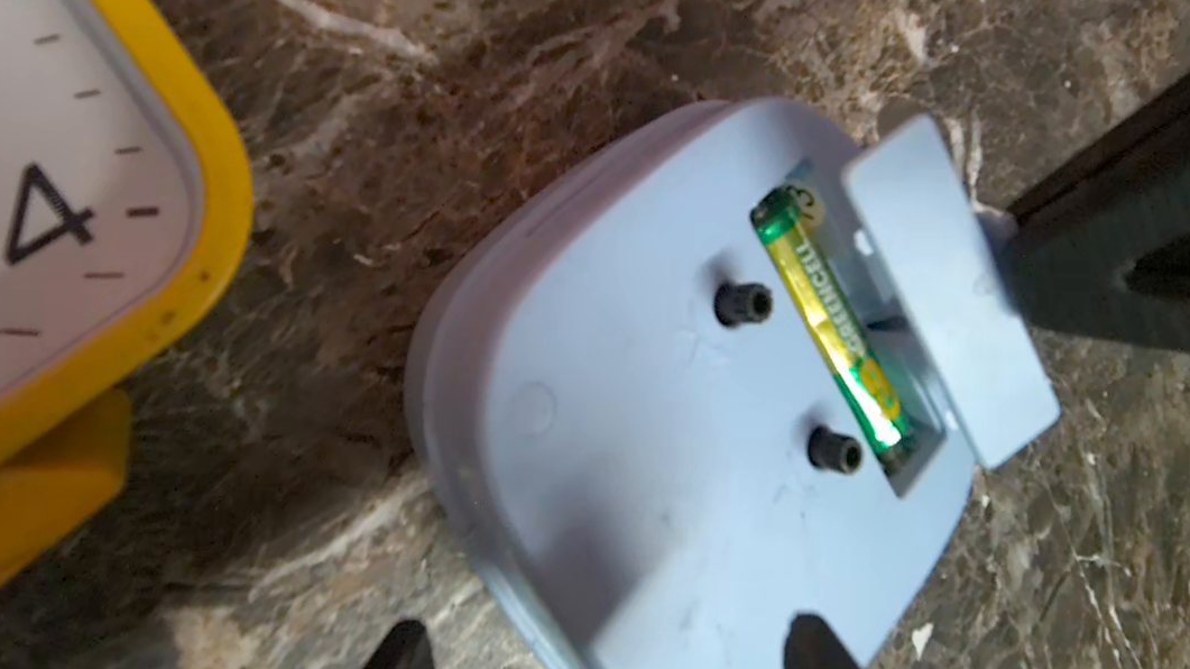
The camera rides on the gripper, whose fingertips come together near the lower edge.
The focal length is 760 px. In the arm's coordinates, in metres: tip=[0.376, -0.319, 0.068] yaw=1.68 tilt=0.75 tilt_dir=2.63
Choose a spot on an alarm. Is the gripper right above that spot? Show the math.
Alarm: at (665, 507)
Where the gripper would land: (569, 629)
Offset right in the picture ~ 0.015 m
Offset up in the picture ~ 0.013 m
Picture right, in the arm's axes = (cos(yaw), sin(yaw)) = (cos(1.68), sin(1.68)) = (-0.109, 0.994)
Picture up, in the arm's axes = (-sin(yaw), cos(yaw)) = (-0.994, -0.109)
Move = offset right * picture right + offset up * picture up = 0.015 * (-0.109, 0.994) + 0.013 * (-0.994, -0.109) = (-0.015, 0.013) m
Target = tip + move = (0.376, -0.319) + (-0.015, 0.013) = (0.361, -0.306) m
Distance to move = sqrt((-0.015)**2 + 0.013**2) = 0.01985 m
Lined up (within 0.02 m)? 0.01985 < 0.02, so yes
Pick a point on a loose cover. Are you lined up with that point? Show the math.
Loose cover: at (946, 285)
Where the gripper would land: (569, 629)
Offset right in the picture ~ 0.056 m
Offset up in the picture ~ 0.044 m
Picture right, in the arm's axes = (cos(yaw), sin(yaw)) = (cos(1.68), sin(1.68)) = (-0.109, 0.994)
Picture up, in the arm's axes = (-sin(yaw), cos(yaw)) = (-0.994, -0.109)
Move = offset right * picture right + offset up * picture up = 0.056 * (-0.109, 0.994) + 0.044 * (-0.994, -0.109) = (-0.050, 0.051) m
Target = tip + move = (0.376, -0.319) + (-0.050, 0.051) = (0.326, -0.268) m
Distance to move = sqrt((-0.050)**2 + 0.051**2) = 0.071 m
Lined up (within 0.02 m)? 0.071 >= 0.02, so no
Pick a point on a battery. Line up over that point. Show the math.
Battery: at (829, 310)
Where the gripper would land: (569, 629)
Offset right in the picture ~ 0.047 m
Offset up in the picture ~ 0.041 m
Picture right, in the arm's axes = (cos(yaw), sin(yaw)) = (cos(1.68), sin(1.68)) = (-0.109, 0.994)
Picture up, in the arm's axes = (-sin(yaw), cos(yaw)) = (-0.994, -0.109)
Move = offset right * picture right + offset up * picture up = 0.047 * (-0.109, 0.994) + 0.041 * (-0.994, -0.109) = (-0.046, 0.042) m
Target = tip + move = (0.376, -0.319) + (-0.046, 0.042) = (0.330, -0.277) m
Distance to move = sqrt((-0.046)**2 + 0.042**2) = 0.062 m
Lined up before the move (within 0.02 m)? 0.062 >= 0.02, so no
